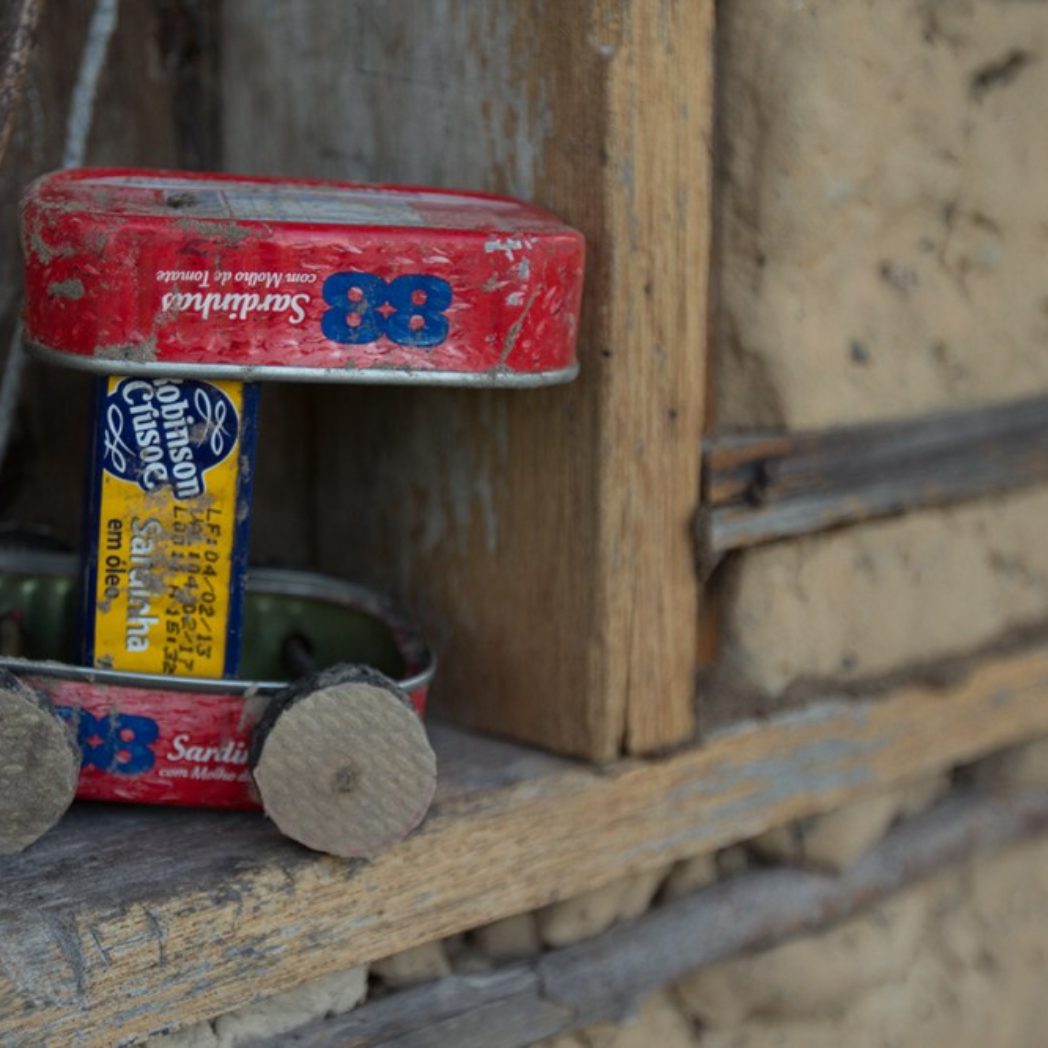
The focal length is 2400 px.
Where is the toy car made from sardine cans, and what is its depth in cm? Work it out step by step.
Location: (183, 510)
Edges: (13, 850), (381, 189)
Span in the image = sqrt((381 - 13)^2 + (850 - 189)^2) = 757 px
Actual span: about 14.0 cm
Depth = focal length * actual span / span in the image = 2400 * 14.0 / 757 = 44.4 cm
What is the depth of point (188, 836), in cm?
45.6
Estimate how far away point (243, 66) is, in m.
0.56
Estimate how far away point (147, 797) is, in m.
0.46
